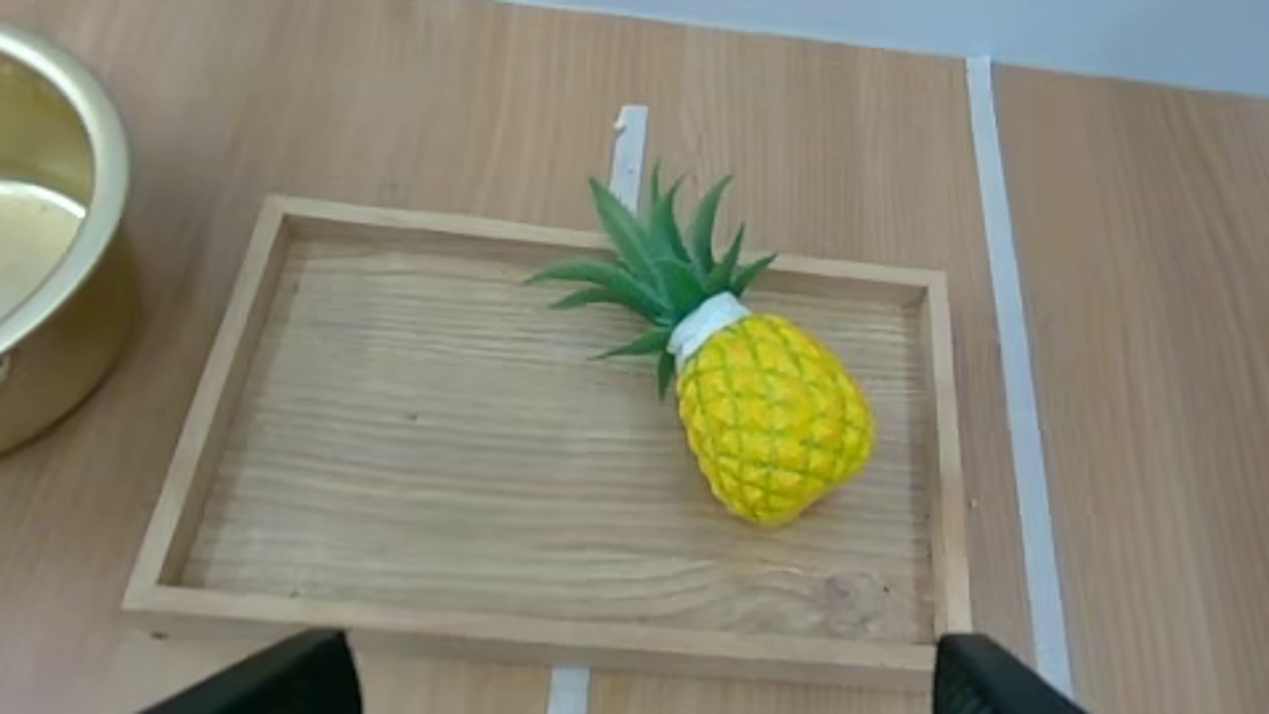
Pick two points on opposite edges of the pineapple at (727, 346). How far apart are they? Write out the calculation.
Actual size: about 12.8 cm
Edges: (593, 192), (844, 480)
Apparent size = sqrt((844 - 593)^2 + (480 - 192)^2) = 382 px
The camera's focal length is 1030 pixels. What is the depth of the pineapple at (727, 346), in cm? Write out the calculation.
Depth = focal length * actual size / apparent size = 1030 * 12.8 / 382 = 34.5 cm
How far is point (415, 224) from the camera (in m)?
0.383
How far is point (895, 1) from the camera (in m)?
0.477
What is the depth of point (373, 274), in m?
0.387
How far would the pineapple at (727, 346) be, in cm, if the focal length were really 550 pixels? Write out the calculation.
Depth = focal length * actual size / apparent size = 550 * 12.8 / 382 = 18.4 cm
